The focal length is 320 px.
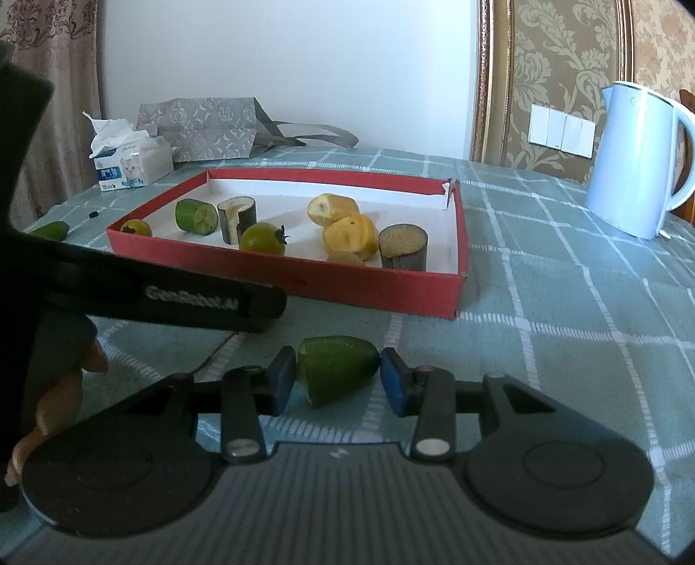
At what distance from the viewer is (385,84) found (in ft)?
2.284

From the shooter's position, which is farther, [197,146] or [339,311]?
[197,146]

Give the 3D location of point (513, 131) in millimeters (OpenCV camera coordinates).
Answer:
(395, -324, 596)

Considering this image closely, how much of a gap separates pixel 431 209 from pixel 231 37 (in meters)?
0.802

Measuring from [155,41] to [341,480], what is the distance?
1212 millimetres

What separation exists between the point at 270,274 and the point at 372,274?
7.1 cm

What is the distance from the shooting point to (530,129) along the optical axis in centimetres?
57.9

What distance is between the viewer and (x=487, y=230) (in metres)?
0.321

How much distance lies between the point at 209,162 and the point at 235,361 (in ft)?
1.687

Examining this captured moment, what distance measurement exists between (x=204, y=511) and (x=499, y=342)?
19.5 centimetres

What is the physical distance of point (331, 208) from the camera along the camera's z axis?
274 mm

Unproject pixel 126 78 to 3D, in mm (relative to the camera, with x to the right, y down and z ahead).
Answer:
(-757, -709, 816)

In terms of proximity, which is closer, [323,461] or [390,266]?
[323,461]

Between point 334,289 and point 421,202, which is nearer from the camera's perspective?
point 334,289

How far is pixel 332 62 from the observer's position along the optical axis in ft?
2.280

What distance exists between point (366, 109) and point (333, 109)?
3.40 inches

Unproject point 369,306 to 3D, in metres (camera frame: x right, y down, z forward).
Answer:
(0.021, 0.020, 0.216)

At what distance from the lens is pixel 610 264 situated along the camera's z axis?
268mm

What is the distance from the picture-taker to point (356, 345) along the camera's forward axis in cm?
14.0

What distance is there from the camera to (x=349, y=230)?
26.3 cm

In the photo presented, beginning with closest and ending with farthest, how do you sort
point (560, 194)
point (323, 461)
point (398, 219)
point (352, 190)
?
point (323, 461) < point (398, 219) < point (352, 190) < point (560, 194)

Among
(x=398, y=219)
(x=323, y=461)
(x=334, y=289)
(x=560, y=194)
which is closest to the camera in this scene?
(x=323, y=461)

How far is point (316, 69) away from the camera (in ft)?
2.340
